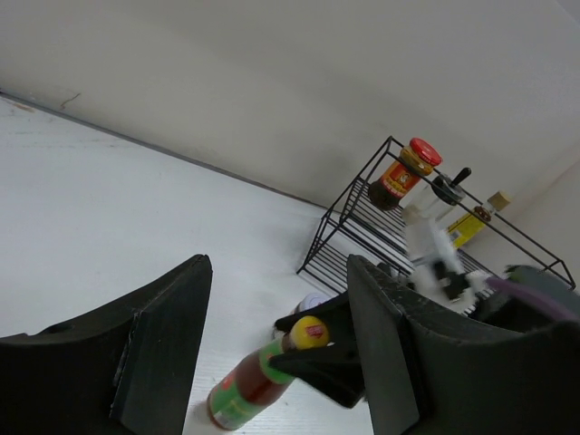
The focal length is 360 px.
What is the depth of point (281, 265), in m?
0.646
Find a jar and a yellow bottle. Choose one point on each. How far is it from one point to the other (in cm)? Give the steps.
Jar: pixel (420, 158), depth ≈ 59.9 cm
Yellow bottle: pixel (468, 226), depth ≈ 65.1 cm
Difference in the image plane ≈ 15.8 cm
Depth difference = 65.1 − 59.9 = 5.2 cm
Straight-line distance = √(difference in the image plane² + depth difference²) = √(15.8² + 5.2²) = 16.6 cm
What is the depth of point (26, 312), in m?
0.393
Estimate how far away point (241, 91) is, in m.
0.650
